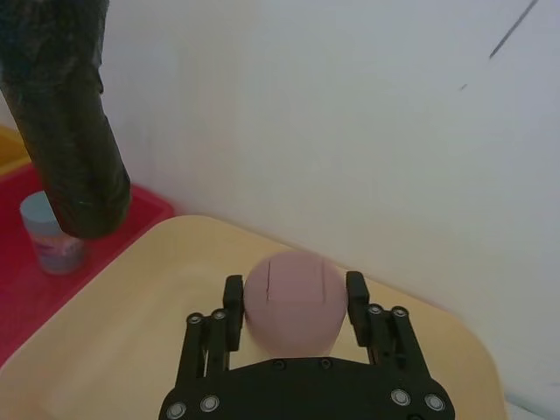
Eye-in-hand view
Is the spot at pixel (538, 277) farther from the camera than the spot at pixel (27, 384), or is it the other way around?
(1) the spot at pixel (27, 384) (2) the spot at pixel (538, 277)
2
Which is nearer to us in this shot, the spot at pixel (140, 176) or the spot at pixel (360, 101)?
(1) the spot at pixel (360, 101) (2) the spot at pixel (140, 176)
1
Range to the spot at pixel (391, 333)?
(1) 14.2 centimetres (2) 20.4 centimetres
1
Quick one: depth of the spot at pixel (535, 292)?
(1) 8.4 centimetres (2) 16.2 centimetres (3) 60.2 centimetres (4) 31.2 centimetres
4
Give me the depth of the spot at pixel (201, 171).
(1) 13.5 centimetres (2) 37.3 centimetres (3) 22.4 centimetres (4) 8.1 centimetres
2
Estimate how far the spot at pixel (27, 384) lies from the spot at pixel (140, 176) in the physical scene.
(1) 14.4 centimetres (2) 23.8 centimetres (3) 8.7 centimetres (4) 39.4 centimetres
2
